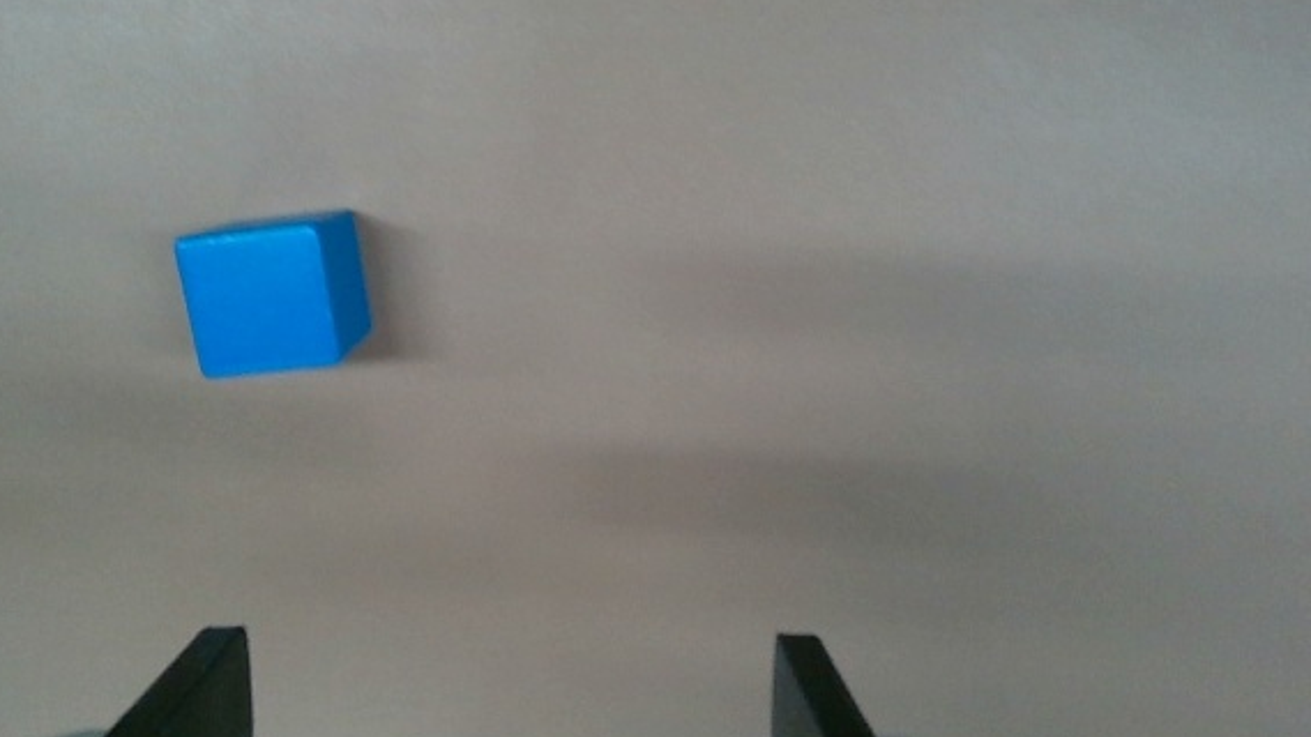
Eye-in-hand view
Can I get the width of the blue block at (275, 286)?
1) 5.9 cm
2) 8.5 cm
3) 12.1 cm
1

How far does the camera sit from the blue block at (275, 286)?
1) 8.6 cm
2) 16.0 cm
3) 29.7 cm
3

